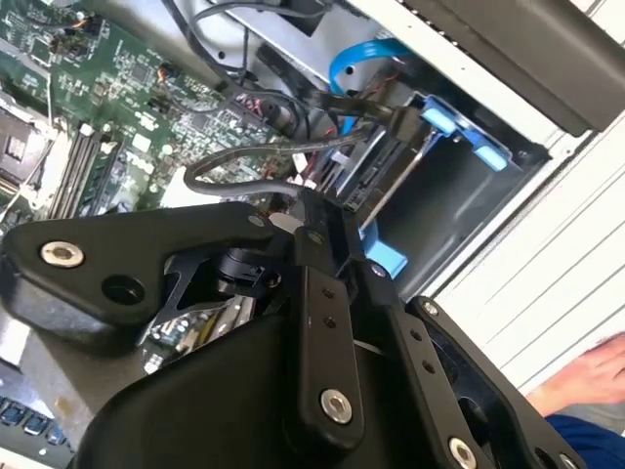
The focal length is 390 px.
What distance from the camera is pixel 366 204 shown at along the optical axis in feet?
0.686

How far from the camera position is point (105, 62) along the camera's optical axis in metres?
0.310

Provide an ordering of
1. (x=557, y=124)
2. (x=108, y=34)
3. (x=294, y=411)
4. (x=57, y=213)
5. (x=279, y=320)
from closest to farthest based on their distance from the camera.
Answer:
(x=294, y=411), (x=279, y=320), (x=557, y=124), (x=108, y=34), (x=57, y=213)

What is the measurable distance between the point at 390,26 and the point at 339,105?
0.038 m

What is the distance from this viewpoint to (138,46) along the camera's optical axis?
0.303 meters

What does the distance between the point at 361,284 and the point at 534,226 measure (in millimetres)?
313

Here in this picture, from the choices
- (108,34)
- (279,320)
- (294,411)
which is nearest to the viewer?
(294,411)

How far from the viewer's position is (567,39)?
154 mm

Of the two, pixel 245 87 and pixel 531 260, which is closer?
pixel 245 87

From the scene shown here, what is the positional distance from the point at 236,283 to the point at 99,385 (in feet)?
0.158

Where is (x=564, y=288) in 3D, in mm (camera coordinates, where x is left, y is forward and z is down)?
(-255, 385, 56)

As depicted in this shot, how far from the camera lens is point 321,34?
0.220m

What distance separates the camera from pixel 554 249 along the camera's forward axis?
36.9 cm

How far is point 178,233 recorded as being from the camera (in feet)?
0.300

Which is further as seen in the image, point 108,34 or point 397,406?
point 108,34

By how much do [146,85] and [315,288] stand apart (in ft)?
0.962

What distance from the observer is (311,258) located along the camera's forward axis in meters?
0.110

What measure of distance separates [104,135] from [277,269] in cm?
28.6

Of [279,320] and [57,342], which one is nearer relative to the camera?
[57,342]

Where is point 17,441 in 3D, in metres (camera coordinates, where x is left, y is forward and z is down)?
(0.237, 0.309, 0.168)

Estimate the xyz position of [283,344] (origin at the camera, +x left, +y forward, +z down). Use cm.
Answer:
(0.6, 8.3, 2.4)

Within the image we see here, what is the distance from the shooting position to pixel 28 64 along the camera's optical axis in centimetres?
31.4

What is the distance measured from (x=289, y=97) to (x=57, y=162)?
0.721ft
